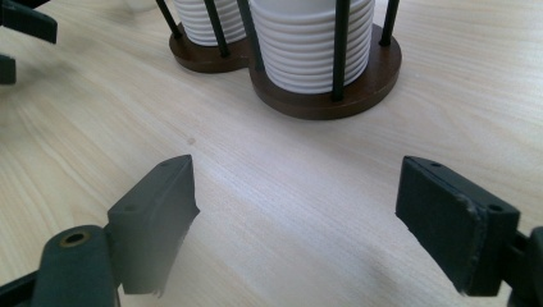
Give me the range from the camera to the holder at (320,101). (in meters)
0.174 meters.
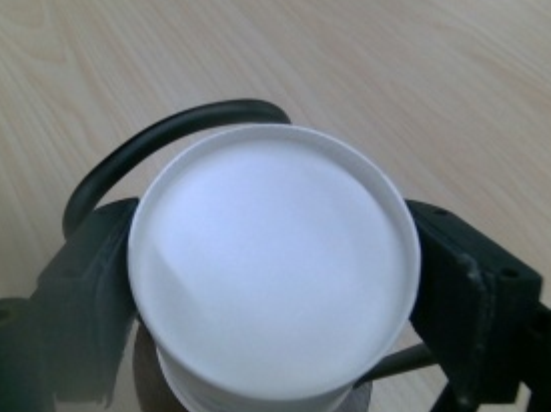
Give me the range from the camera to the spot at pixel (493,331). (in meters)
0.073 meters.
